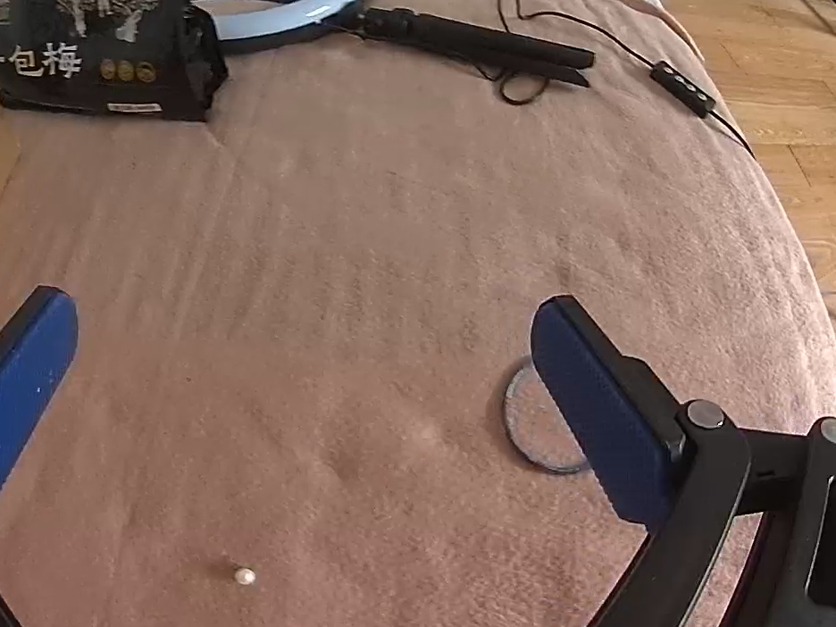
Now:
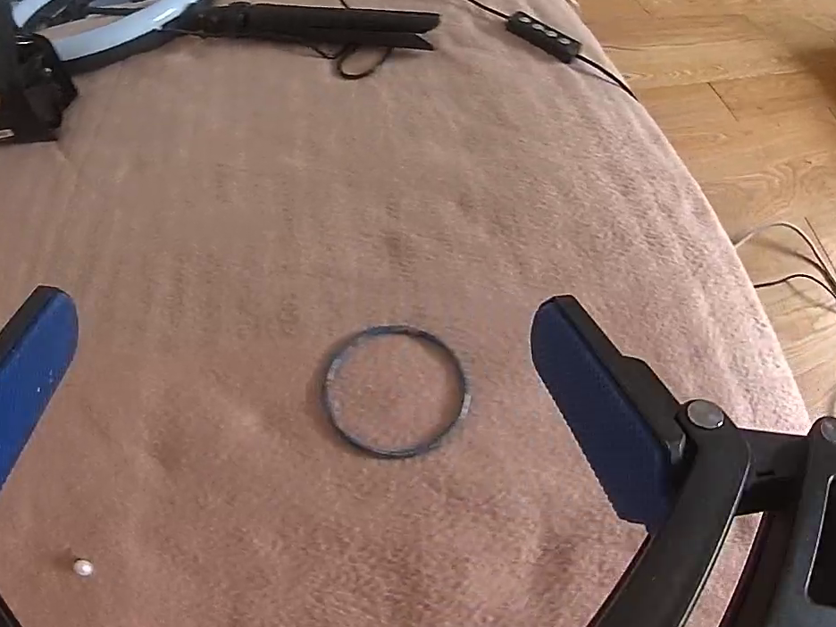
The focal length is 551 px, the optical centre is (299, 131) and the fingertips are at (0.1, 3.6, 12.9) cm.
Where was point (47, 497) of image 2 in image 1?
[205, 502]
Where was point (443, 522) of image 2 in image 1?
[595, 533]
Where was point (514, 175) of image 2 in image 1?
[664, 220]
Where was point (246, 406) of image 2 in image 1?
[427, 419]
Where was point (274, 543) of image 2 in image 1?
[446, 552]
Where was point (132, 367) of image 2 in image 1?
[308, 372]
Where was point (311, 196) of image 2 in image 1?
[485, 216]
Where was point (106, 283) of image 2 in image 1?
[276, 282]
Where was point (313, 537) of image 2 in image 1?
[483, 546]
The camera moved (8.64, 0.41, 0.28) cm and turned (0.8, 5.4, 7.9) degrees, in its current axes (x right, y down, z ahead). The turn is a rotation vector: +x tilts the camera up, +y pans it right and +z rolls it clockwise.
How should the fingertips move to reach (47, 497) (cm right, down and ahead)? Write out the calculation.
In image 1: (205, 502)
Lens distortion: too large to triangulate
Depth: about 21.1 cm
Right of the camera: about -12.7 cm
Down from the camera: about 18.5 cm
Offset = (right, down, depth) - fingertips = (-12.7, 18.5, 21.1) - (0.1, 3.6, 12.9) = (-12.8, 14.9, 8.2) cm
Is that point where the fingertips would close? no
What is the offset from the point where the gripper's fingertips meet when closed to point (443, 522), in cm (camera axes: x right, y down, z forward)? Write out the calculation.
In image 1: (595, 533)
Lens distortion: too large to triangulate
Depth: about 18.9 cm
Right of the camera: about 6.3 cm
Down from the camera: about 17.0 cm
Offset = (right, down, depth) - fingertips = (6.3, 17.0, 18.9) - (0.1, 3.6, 12.9) = (6.2, 13.4, 6.0) cm
Is that point where the fingertips would close? no
